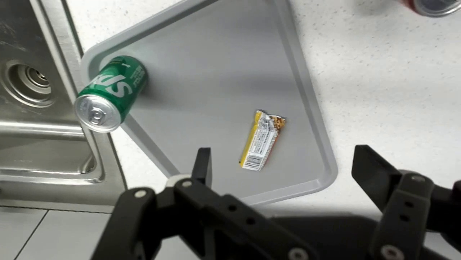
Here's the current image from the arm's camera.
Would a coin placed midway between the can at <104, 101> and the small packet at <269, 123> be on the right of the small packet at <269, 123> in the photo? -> no
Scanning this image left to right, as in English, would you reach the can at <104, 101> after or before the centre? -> before
